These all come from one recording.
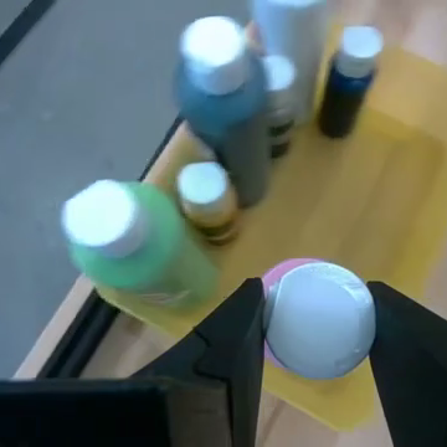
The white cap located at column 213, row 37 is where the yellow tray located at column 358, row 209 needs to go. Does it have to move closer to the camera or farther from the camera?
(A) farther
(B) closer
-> B
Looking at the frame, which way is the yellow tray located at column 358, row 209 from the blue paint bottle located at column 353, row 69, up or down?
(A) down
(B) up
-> A
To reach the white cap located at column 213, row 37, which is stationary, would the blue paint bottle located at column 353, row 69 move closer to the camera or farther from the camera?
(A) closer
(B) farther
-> A
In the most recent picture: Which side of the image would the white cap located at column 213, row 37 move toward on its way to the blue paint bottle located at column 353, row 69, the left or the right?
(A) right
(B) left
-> A
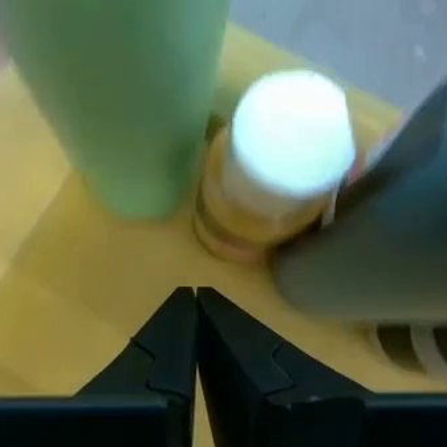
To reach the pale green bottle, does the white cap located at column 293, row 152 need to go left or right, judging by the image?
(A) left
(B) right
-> A
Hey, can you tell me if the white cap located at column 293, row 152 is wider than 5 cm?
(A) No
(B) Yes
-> A
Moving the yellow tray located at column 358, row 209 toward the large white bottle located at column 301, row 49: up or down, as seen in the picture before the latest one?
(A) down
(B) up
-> B
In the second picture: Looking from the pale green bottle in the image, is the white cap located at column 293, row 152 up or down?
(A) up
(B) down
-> B
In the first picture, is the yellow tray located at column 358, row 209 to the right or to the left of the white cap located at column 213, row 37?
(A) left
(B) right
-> B
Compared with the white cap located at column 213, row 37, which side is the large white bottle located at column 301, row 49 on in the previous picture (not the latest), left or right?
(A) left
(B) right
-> B
